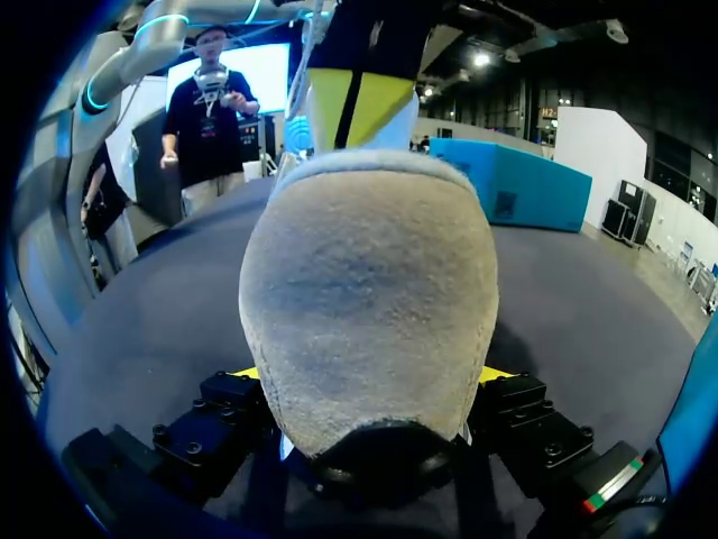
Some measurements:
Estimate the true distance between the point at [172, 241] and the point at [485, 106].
746.0 cm
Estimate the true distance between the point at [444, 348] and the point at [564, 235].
50.0 cm
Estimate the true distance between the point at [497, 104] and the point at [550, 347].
737.7 cm
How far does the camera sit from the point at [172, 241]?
31.0 cm
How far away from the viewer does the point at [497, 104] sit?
464.6 cm
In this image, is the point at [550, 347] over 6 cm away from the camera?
yes
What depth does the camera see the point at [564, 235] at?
36.7 cm
